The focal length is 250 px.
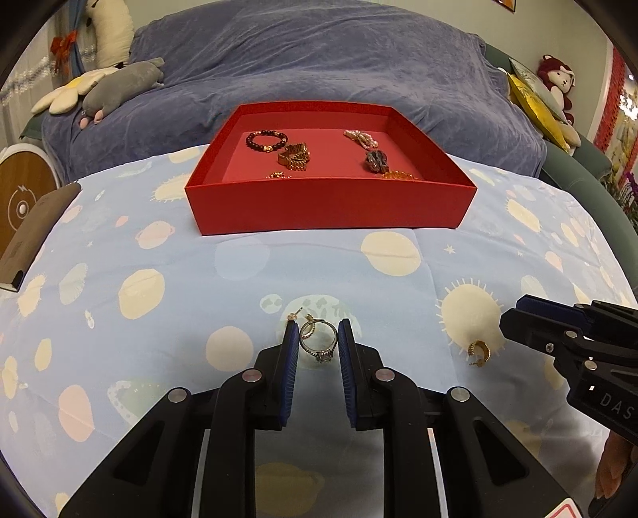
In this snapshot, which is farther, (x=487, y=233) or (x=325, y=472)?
(x=487, y=233)

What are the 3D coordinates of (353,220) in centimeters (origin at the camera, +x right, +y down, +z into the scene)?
(2.7, -3.8, 19.6)

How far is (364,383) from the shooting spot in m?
0.08

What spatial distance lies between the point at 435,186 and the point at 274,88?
670 mm

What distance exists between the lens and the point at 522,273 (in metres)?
0.19

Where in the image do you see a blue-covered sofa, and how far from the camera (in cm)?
(319, 59), 75.7 cm

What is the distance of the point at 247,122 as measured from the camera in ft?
1.04

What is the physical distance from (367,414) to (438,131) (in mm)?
872

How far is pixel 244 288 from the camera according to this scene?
0.16m

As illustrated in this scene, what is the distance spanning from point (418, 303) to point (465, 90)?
1207 mm

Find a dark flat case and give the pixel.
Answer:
[35,231]

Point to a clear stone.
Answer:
(323, 356)

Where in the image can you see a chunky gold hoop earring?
[479,353]

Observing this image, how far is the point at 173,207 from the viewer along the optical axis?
21.2 centimetres

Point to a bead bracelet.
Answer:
(266, 141)

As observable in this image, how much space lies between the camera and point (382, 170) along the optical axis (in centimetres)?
26.3

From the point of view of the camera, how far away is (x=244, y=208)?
174 mm

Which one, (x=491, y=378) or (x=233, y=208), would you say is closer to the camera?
(x=491, y=378)

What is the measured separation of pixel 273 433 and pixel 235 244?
137 millimetres

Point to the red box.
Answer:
(331,207)

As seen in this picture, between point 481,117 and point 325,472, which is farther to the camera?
point 481,117

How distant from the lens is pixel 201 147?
300 mm

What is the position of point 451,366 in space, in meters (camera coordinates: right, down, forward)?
(0.084, 0.063, 0.134)
